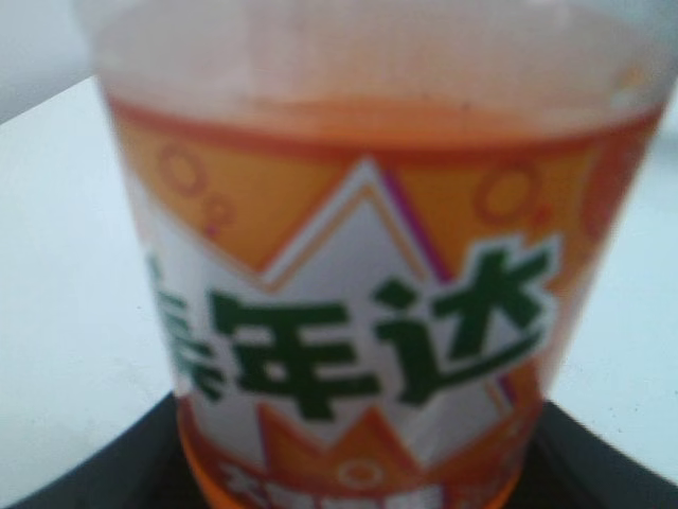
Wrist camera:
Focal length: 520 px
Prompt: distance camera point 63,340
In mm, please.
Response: approximately 224 millimeters

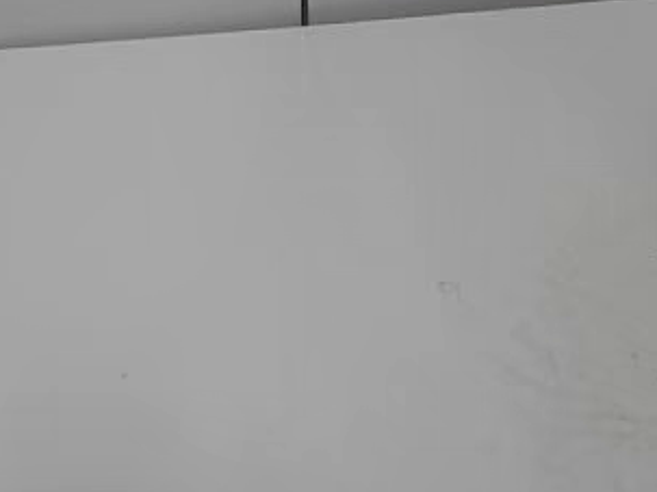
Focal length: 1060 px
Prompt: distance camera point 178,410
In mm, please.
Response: approximately 472 millimeters

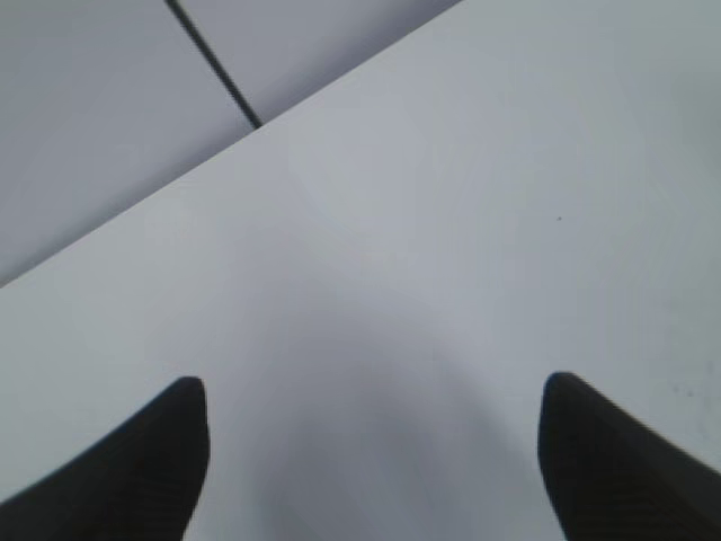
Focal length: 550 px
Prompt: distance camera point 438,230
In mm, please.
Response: approximately 290 millimeters

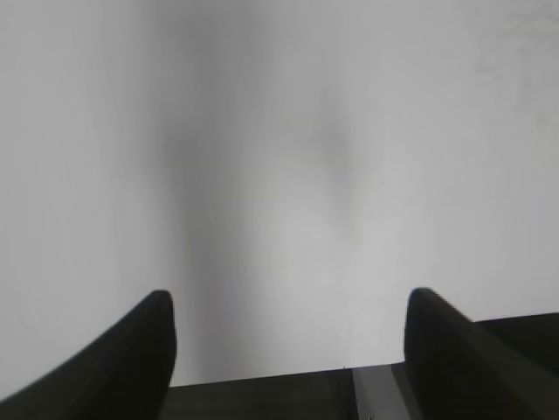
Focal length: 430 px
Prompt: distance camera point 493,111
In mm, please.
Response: approximately 263 millimeters

